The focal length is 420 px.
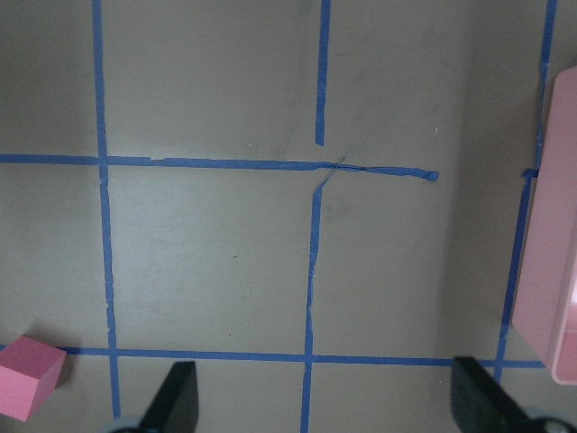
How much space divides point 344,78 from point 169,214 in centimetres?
24.7

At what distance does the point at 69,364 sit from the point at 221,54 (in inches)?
16.43

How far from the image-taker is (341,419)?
1.742ft

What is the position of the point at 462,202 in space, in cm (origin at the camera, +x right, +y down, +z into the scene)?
(19.7, -1.8, 47.5)

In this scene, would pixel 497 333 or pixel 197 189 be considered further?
pixel 497 333

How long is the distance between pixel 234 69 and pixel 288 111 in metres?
0.07

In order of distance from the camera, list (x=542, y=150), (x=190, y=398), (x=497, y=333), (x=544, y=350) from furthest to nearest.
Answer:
(x=497, y=333) > (x=542, y=150) > (x=544, y=350) > (x=190, y=398)

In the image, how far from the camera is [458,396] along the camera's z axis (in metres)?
0.14

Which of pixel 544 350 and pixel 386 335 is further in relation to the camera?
pixel 386 335

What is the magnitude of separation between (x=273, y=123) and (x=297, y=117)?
27mm

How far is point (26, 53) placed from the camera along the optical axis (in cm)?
44.9

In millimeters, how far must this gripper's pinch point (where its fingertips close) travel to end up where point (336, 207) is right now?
328

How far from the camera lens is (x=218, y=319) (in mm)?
507

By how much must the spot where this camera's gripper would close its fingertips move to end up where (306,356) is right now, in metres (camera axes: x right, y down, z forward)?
(0.009, 0.113, 0.355)

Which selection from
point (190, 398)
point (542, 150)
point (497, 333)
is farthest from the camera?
point (497, 333)

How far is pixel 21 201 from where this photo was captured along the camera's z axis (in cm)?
48.1

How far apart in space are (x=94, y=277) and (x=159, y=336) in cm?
10.5

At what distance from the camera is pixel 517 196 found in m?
0.47

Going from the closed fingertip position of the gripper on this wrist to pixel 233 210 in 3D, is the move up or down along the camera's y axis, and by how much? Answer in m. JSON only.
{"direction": "up", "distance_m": 0.066}

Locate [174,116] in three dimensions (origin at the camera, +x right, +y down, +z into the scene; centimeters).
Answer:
(-12.7, -11.1, 46.0)

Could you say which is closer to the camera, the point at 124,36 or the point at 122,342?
the point at 124,36

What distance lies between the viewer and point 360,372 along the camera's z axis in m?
0.52

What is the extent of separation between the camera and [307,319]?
0.51 m

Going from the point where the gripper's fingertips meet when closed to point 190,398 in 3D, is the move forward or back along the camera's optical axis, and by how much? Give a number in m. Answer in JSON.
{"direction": "back", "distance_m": 0.023}

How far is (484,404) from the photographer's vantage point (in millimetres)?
120

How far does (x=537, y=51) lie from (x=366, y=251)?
28.0 centimetres

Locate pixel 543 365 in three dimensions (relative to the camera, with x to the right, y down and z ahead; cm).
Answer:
(31.3, 18.3, 51.5)
